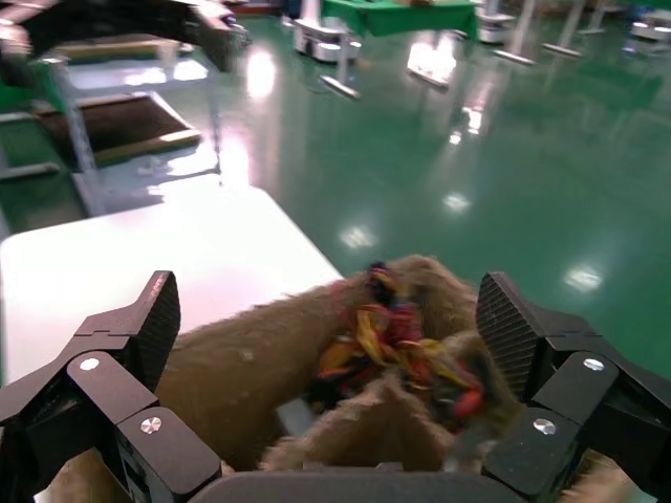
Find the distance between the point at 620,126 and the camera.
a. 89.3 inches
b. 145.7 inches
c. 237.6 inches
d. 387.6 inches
b. 145.7 inches
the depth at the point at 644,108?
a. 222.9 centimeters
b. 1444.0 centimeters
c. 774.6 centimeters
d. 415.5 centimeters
d. 415.5 centimeters
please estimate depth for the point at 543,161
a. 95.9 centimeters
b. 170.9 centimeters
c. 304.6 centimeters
c. 304.6 centimeters
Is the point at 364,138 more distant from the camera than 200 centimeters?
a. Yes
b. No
a. Yes
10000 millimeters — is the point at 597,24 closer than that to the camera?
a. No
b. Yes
b. Yes
